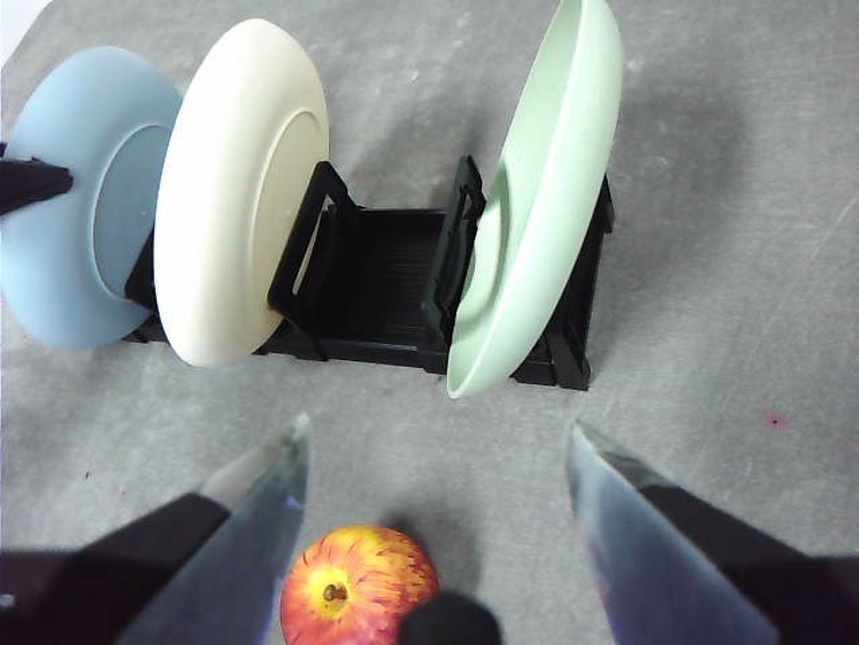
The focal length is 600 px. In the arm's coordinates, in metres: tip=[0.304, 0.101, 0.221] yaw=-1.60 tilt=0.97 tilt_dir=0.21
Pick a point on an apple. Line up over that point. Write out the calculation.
Apple: pixel (356, 587)
Going straight down, the gripper lands at: (572, 586)
Error right in the image ≈ -0.088 m
Error up in the image ≈ -0.006 m
Image right, in the arm's axes = (cos(yaw), sin(yaw)) = (cos(-1.60), sin(-1.60)) = (-0.029, -1.000)
Image up, in the arm's axes = (-sin(yaw), cos(yaw)) = (1.000, -0.029)
Move = error right · image right + error up · image up = -0.088 · (-0.029, -1.000) + (-0.006) · (1.000, -0.029) = (-0.003, 0.088) m
Target = tip + move = (0.304, 0.101) + (-0.003, 0.088) = (0.301, 0.189) m
Distance to move = √((-0.003)² + 0.088²) = 0.088 m
Lined up before moving (within 0.02 m)? 0.088 ≥ 0.02, so no
